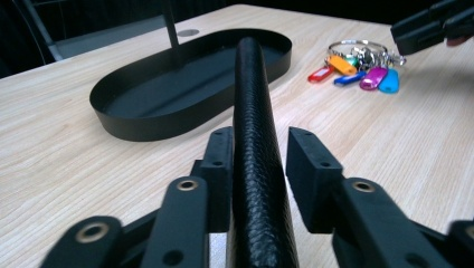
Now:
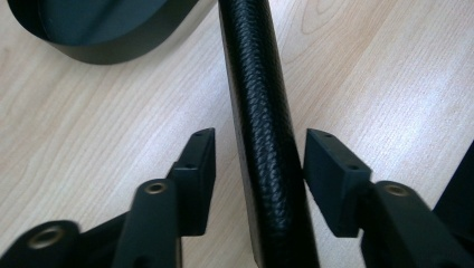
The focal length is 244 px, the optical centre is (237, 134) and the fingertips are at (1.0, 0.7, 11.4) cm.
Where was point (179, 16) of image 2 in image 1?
[204, 117]
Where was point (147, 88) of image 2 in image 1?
[160, 160]
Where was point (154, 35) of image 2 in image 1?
[181, 124]
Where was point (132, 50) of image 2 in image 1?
[160, 131]
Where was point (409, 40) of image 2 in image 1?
[383, 152]
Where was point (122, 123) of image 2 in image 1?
[127, 182]
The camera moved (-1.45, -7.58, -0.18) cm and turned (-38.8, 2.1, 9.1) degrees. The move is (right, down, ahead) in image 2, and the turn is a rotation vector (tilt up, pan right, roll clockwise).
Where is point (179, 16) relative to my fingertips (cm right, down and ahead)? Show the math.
Same point in image 1: (204, 117)
Lens distortion: small
Without the rotation = (204, 117) rotated by (38.8, -2.1, -9.1) degrees = (162, -82)
Disparity in y = -82 − 16 = -98 px
Pixels from centre = -82 − 134 = -216 px
Depth = (focal length × move down − pixels from centre × move ahead) / disparity = (244 × (-7.58) − (-216) × (-0.18)) / (-98) = (-1849.52 − 38.88) / (-98) = -1888.4 / (-98) = 19.3 cm
Right of the camera = (x − centre x) × depth / focal length = (179 − 237) × 19.3 / 244 = -4.6 cm
Down from the camera = (y − centre y) × depth / focal length = (16 − 134) × 19.3 / 244 = -9.3 cm
Offset = (right, down, depth) − fingertips = (-4.6, -9.3, 19.3) − (1.0, 0.7, 11.4) = (-5.6, -10.0, 7.9) cm
Would closing now pinch that exact spot? no
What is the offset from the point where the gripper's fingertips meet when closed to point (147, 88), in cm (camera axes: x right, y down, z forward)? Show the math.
Same point in image 1: (160, 160)
Lens distortion: small
Without the rotation = (160, 160) rotated by (38.8, -2.1, -9.1) degrees = (127, -6)
Disparity in y = -6 − 88 = -94 px
Pixels from centre = -6 − 134 = -140 px
Depth = (focal length × move down − pixels from centre × move ahead) / disparity = (244 × (-7.58) − (-140) × (-0.18)) / (-94) = (-1849.52 − 25.2) / (-94) = -1874.72 / (-94) = 19.9 cm
Right of the camera = (x − centre x) × depth / focal length = (147 − 237) × 19.9 / 244 = -7.3 cm
Down from the camera = (y − centre y) × depth / focal length = (88 − 134) × 19.9 / 244 = -3.8 cm
Offset = (right, down, depth) − fingertips = (-7.3, -3.8, 19.9) − (1.0, 0.7, 11.4) = (-8.3, -4.5, 8.5) cm
Would closing now pinch that exact spot? no
